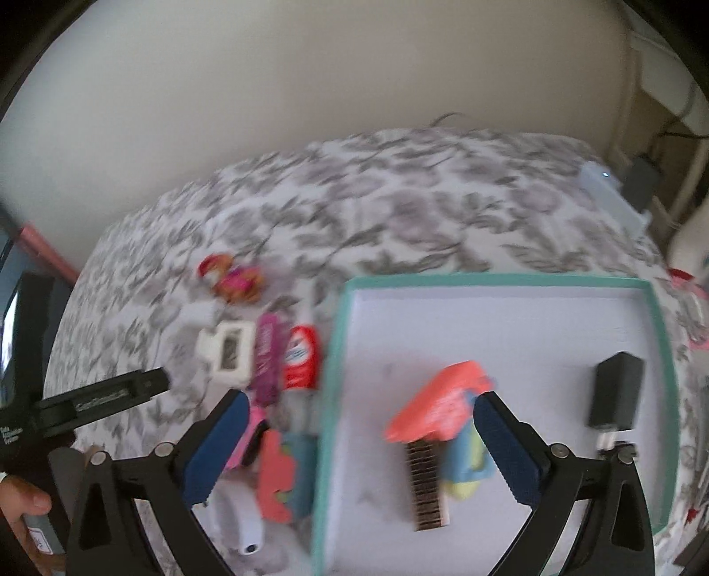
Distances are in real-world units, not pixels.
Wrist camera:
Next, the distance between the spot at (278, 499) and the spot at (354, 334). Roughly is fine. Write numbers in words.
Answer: One hundred forty-two millimetres.
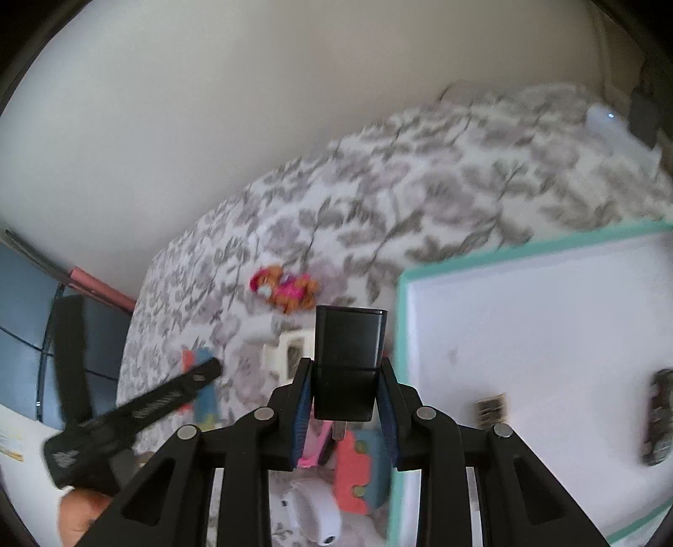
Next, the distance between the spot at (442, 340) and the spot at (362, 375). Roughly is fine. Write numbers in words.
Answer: One hundred three millimetres.
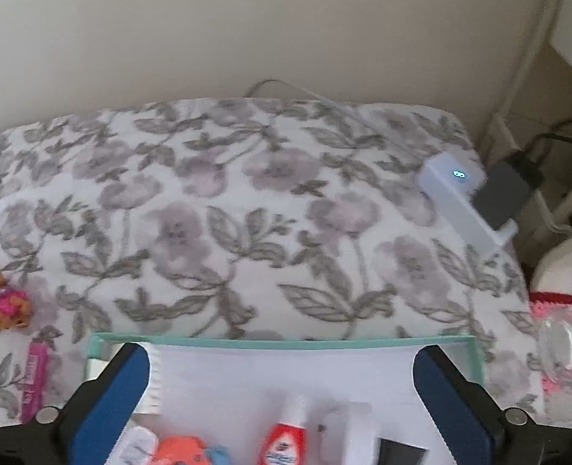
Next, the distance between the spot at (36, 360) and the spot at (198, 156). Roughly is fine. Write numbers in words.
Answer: Two hundred sixty-two millimetres.
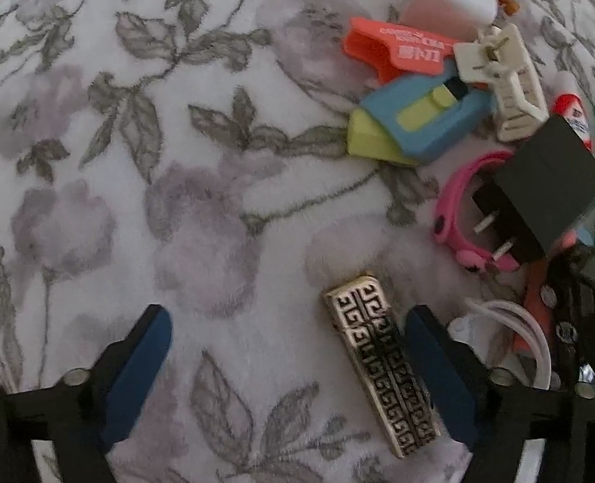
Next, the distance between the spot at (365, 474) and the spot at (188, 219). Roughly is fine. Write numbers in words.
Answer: One hundred thirty-eight millimetres.
